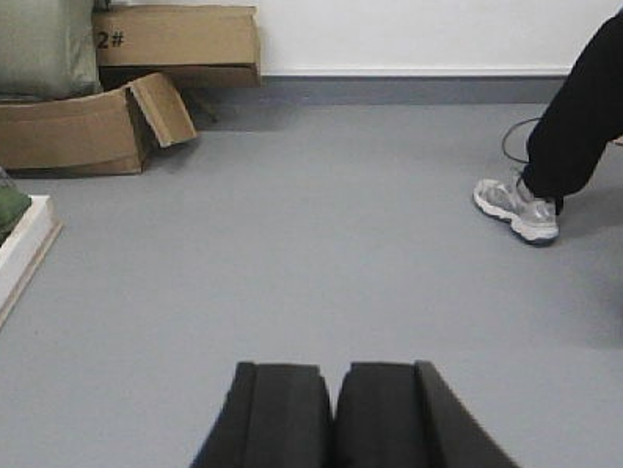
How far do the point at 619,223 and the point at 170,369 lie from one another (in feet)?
3.970

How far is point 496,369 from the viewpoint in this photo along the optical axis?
4.976 ft

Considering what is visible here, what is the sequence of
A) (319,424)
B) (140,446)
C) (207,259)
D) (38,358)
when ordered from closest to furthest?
(319,424) → (140,446) → (38,358) → (207,259)

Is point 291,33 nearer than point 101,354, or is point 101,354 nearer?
point 101,354

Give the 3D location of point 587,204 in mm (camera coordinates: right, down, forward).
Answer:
(750, -79, 2091)

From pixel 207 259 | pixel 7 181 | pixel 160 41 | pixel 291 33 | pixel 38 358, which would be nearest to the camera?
pixel 38 358

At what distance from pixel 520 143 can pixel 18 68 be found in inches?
59.07

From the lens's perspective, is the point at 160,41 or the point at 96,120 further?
the point at 160,41

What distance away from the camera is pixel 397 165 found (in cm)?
232.4

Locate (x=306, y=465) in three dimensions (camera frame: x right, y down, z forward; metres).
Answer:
(-0.001, 0.029, 0.098)

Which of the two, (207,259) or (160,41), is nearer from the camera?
(207,259)

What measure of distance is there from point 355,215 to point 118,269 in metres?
0.623

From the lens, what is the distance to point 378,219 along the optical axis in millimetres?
2042

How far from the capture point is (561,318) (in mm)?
1658

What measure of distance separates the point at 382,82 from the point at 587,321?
52.60 inches

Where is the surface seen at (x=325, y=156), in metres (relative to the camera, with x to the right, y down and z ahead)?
(0.044, -0.242, 2.400)

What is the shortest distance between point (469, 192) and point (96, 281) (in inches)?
40.58

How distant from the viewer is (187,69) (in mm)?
2393

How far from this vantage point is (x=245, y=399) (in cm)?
11.1

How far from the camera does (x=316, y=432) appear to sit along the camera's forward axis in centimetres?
10.4

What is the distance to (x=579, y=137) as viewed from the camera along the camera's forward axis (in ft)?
5.902

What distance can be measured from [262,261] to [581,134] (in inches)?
31.80

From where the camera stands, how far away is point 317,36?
263.9cm
